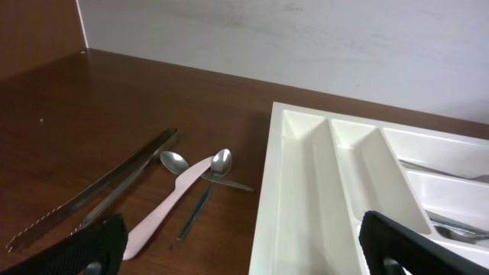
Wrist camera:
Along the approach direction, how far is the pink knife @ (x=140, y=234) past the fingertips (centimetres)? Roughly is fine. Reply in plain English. Depth-wise, along the approach, the pink knife @ (x=140, y=234) lies in front of the fingers by 11 centimetres.
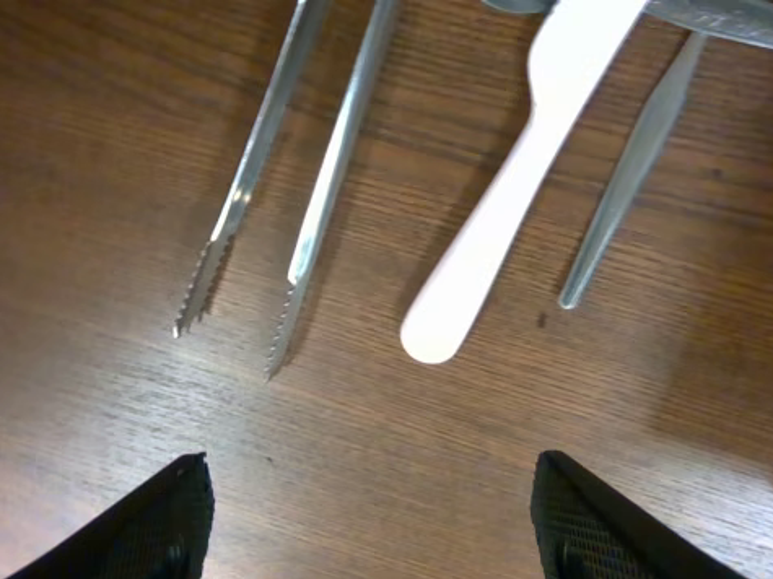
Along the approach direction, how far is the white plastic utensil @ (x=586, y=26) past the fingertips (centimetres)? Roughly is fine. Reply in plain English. Depth-wise, along the approach, the white plastic utensil @ (x=586, y=26) lies in front of the fingers by 11 centimetres.
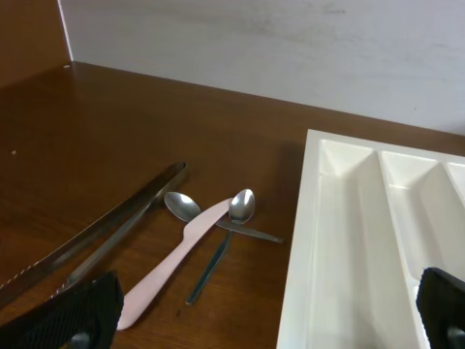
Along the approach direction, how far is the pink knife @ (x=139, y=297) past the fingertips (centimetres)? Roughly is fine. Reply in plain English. Depth-wise, along the approach, the pink knife @ (x=139, y=297) lies in front of the fingers by 11 centimetres.
